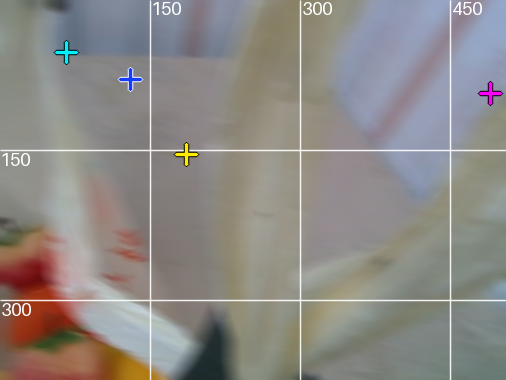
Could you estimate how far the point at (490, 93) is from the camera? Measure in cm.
about 53.7 cm
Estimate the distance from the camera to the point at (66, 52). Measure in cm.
about 68.2 cm
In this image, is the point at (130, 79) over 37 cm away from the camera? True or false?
true
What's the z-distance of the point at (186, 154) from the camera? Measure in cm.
about 54.1 cm
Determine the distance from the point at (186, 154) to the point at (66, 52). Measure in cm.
about 34.9 cm
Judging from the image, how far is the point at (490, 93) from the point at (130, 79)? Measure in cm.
about 54.0 cm
